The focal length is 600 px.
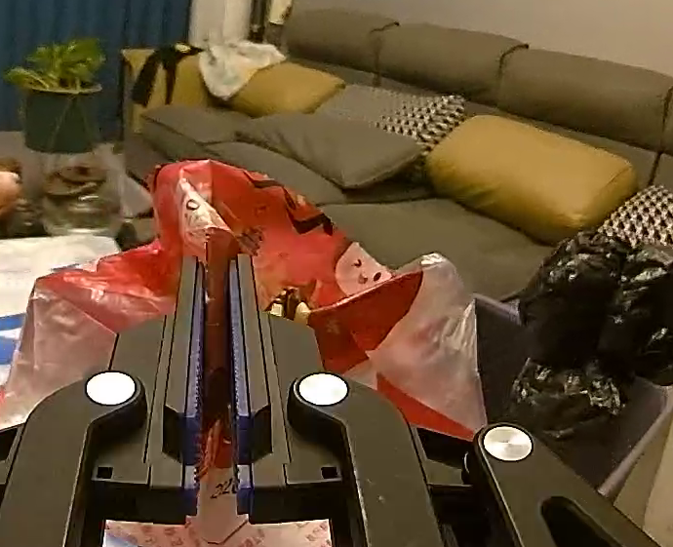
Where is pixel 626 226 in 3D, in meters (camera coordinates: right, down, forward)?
(0.776, -0.079, 1.450)

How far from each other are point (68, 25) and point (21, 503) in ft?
11.298

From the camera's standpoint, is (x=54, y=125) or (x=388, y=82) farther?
(x=388, y=82)

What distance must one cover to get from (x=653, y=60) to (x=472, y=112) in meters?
0.697

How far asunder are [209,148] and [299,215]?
201.4cm

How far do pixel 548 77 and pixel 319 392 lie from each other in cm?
203.5

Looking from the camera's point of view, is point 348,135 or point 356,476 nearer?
point 356,476

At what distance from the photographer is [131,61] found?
8.548 feet

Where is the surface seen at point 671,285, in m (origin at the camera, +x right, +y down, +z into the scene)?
(0.119, 0.011, 0.187)

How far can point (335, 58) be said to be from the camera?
2650 millimetres

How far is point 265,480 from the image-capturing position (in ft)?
0.250

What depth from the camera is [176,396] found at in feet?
0.282

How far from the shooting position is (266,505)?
0.254ft

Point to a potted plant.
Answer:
(59,94)

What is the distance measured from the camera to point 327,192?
1.785m

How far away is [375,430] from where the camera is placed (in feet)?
0.262

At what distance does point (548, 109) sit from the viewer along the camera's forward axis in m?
1.883

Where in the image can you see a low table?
(0, 225)

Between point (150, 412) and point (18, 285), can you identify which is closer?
point (150, 412)
